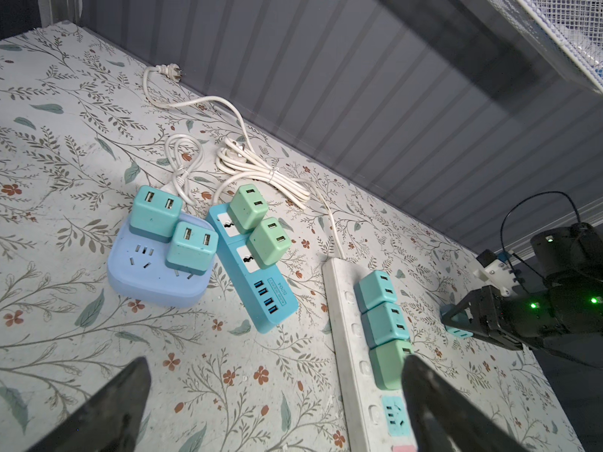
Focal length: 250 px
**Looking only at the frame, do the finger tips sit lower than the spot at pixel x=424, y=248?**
yes

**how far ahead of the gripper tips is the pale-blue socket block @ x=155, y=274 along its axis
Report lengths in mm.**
141 millimeters

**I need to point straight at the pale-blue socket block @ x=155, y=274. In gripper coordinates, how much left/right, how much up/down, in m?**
0.114 meters to the left / 0.062 meters down

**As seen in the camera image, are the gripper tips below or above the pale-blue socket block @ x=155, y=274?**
below

